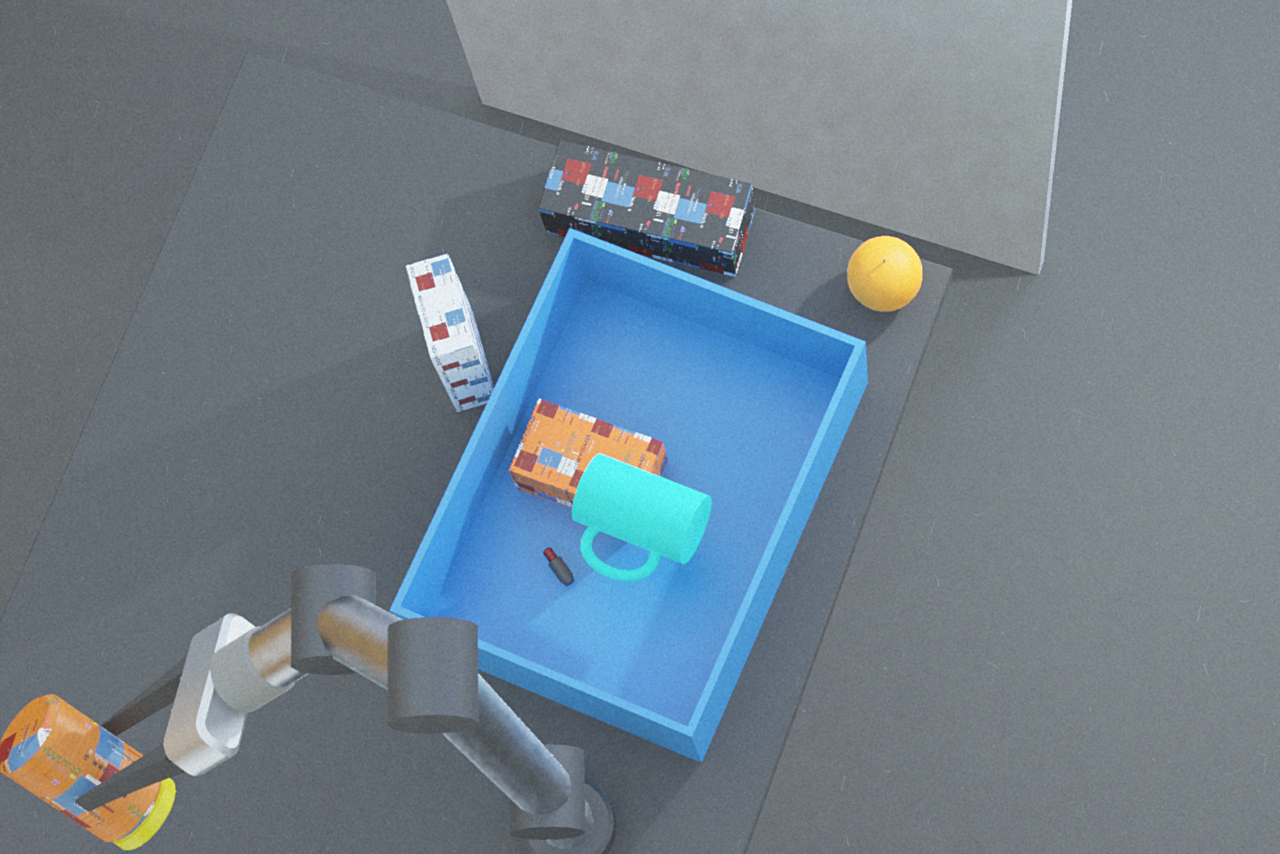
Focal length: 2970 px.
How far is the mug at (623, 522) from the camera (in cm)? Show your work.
Real span ≈ 11.8 cm
Opposite edges: (573, 503), (694, 550)
Apparent span = √((694 - 573)² + (550 - 503)²) = 130 px
Distance = focal length · real span / apparent span = 2970 · 11.8 / 130 = 269.6 cm
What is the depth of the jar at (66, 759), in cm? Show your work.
Real span ≈ 14.7 cm
Opposite edges: (11, 722), (162, 823)
Apparent span = √((162 - 11)² + (823 - 722)²) = 182 px
Distance = focal length · real span / apparent span = 2970 · 14.7 / 182 = 239.9 cm
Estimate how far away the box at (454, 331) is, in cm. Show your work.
Real span ≈ 4.7 cm
Opposite edges: (426, 340), (475, 326)
Apparent span = √((475 - 426)² + (340 - 326)²) = 51 px
Distance = focal length · real span / apparent span = 2970 · 4.7 / 51 = 273.7 cm
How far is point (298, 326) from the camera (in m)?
2.920
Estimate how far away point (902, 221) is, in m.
3.802
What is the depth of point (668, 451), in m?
2.844
